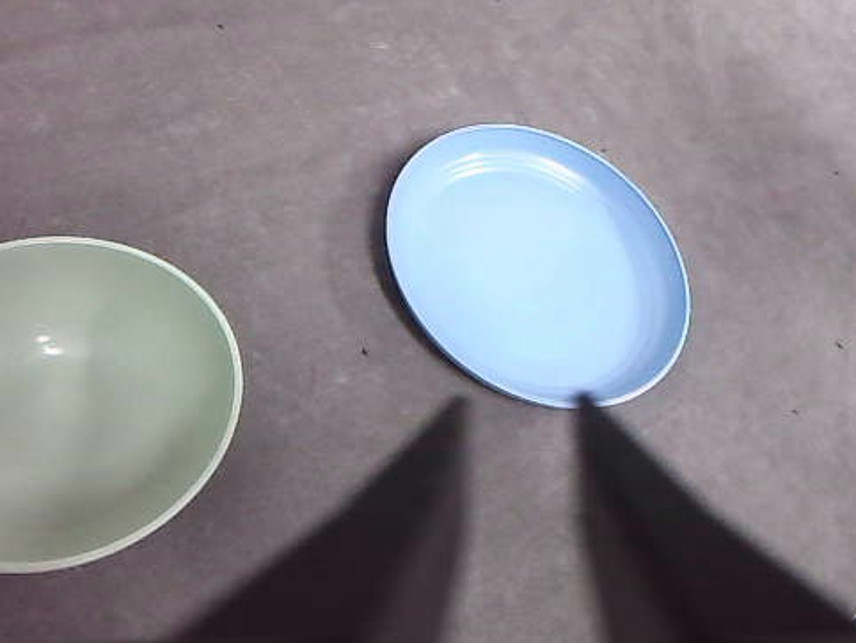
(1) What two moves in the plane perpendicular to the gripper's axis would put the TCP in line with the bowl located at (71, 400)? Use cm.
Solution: It's 20.5 centimeters left and 13.1 centimeters down.
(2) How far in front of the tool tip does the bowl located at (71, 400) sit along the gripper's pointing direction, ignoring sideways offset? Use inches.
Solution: Looks like 8.2 inches.
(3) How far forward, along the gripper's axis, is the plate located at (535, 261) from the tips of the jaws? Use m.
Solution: The plate located at (535, 261) is 0.360 meters ahead.
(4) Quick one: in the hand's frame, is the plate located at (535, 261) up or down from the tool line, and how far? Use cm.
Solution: You'd move 12.8 centimeters down.
